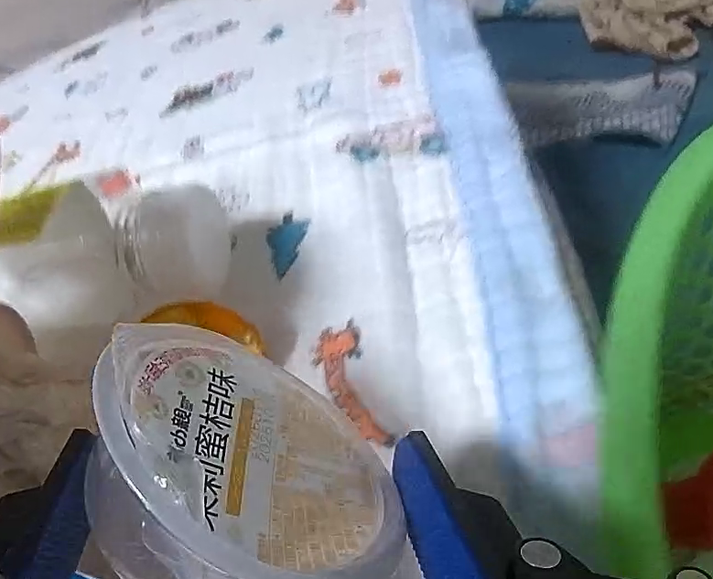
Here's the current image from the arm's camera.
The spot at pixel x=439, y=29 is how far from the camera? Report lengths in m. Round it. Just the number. 0.29
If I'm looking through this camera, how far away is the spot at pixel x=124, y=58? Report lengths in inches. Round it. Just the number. 15
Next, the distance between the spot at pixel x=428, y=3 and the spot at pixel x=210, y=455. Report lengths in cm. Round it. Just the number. 30
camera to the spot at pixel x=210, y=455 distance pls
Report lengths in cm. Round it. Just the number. 10
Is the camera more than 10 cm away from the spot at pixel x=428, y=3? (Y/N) Y
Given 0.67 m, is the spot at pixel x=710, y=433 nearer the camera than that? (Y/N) Y
